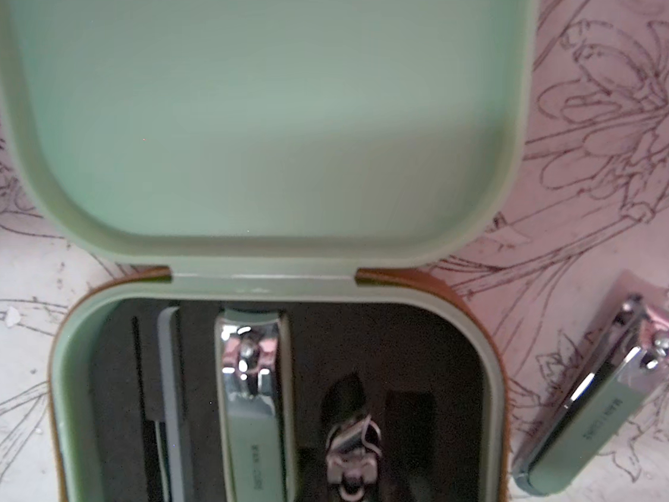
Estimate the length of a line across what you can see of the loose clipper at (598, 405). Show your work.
Actual size: about 5.5 cm
Edge pixels: (541, 496), (660, 310)
Apparent size = sqrt((660 - 541)^2 + (496 - 310)^2) = 221 px
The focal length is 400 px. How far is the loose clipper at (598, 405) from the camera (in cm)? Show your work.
Depth = focal length * actual size / apparent size = 400 * 5.5 / 221 = 10.0 cm
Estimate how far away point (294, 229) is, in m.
0.104
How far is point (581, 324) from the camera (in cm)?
10.4
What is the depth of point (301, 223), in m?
0.103
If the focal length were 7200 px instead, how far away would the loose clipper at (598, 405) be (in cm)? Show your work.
Depth = focal length * actual size / apparent size = 7200 * 5.5 / 221 = 179.2 cm
